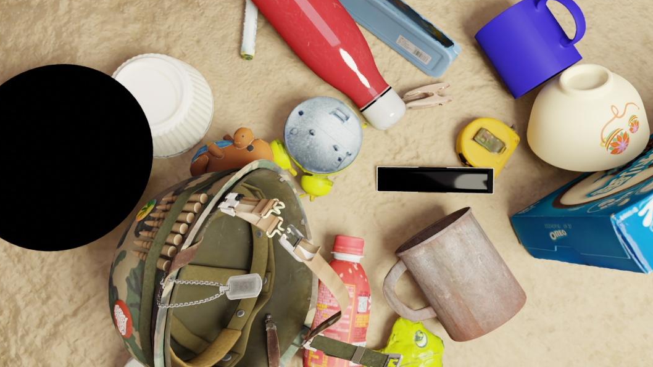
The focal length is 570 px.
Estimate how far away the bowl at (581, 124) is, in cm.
58.2
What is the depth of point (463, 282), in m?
0.522
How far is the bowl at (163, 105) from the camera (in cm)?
60.4
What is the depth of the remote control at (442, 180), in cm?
61.1
